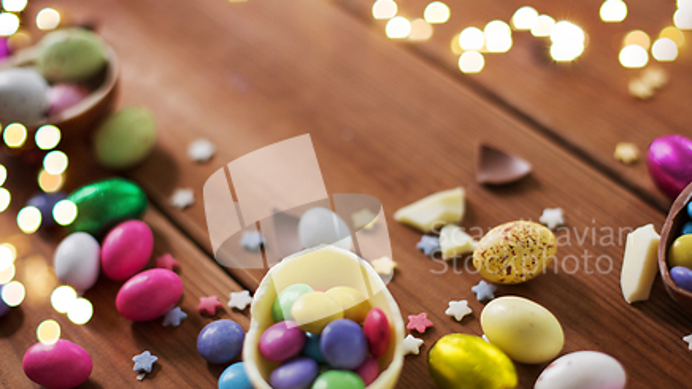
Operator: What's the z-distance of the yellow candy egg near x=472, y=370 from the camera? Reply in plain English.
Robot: The camera is separated from the yellow candy egg near x=472, y=370 by 271 millimetres.
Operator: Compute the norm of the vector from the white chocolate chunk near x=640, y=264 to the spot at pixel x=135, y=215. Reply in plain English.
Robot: A string stretched from the white chocolate chunk near x=640, y=264 to the spot at pixel x=135, y=215 would measure 187 millimetres.
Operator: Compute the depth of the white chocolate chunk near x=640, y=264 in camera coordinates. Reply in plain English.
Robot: The estimated depth of the white chocolate chunk near x=640, y=264 from the camera is 298 millimetres.
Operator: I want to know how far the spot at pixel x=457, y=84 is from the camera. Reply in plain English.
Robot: The depth of the spot at pixel x=457, y=84 is 377 millimetres.
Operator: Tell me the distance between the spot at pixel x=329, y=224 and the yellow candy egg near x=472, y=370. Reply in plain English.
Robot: Between the spot at pixel x=329, y=224 and the yellow candy egg near x=472, y=370, the distance is 81 millimetres.
